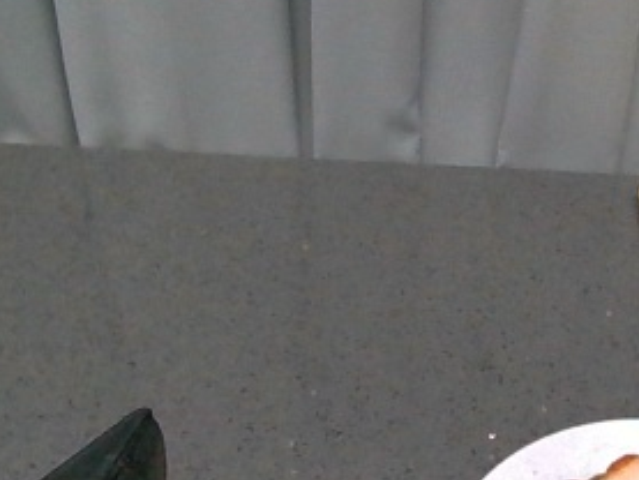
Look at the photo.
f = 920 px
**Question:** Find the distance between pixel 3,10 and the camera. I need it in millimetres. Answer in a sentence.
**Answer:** Seen from the camera, pixel 3,10 lies at a depth of 724 mm.

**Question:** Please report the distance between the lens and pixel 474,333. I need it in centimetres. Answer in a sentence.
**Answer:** Along the camera's viewing axis, pixel 474,333 is 54.3 cm out.

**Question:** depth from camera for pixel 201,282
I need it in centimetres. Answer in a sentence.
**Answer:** In this image, the depth of pixel 201,282 is roughly 59.9 cm.

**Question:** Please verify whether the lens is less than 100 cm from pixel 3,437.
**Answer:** yes

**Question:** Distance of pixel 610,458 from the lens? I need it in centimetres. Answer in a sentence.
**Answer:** Measured from the camera, pixel 610,458 is 41.3 cm away.

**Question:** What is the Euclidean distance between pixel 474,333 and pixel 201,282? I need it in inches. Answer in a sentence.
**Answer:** Between pixel 474,333 and pixel 201,282, the distance is 6.9 in.

